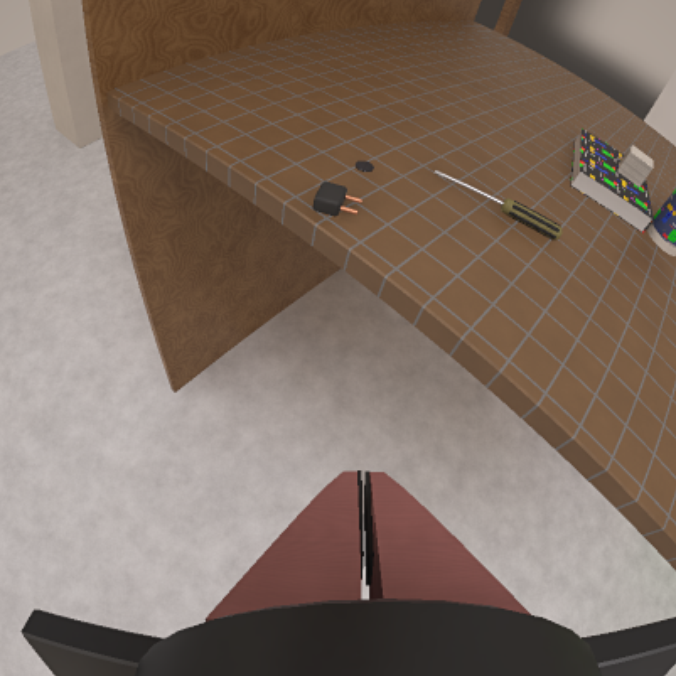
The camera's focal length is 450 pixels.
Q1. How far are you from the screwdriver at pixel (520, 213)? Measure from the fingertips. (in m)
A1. 0.440 m away.

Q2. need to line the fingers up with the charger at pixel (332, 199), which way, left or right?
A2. Left, that's it.

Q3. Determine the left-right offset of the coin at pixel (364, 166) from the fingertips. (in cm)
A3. 1.2 cm right, approximately.

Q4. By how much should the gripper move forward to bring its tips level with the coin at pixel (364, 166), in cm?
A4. Approx. 42.0 cm.

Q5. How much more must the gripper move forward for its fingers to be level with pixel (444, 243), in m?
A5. 0.343 m ahead.

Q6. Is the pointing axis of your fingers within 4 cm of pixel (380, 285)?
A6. Yes

